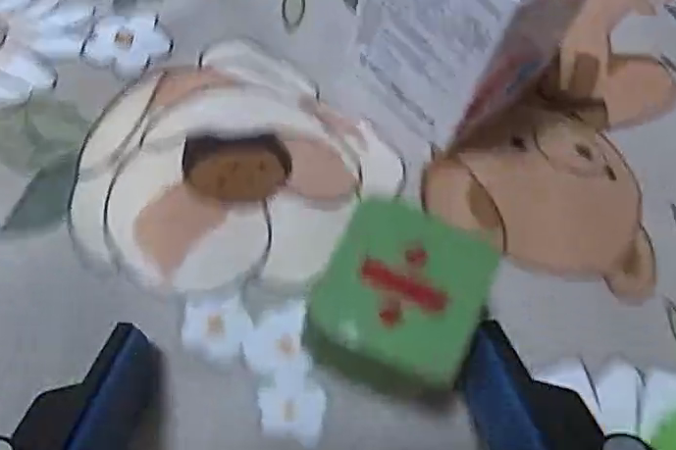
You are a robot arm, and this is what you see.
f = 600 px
[request] To get the white carton at pixel column 461, row 7 onto the green cube at pixel column 397, row 296, is the required image direction down or up?
[reply] Down.
[request] is the green cube at pixel column 397, row 296 narrow enough for a gripper opening of 0.72 inches?
[reply] No.
[request] In which horizontal direction must the white carton at pixel column 461, row 7 be translated to be centred in the frame?
[reply] Left.
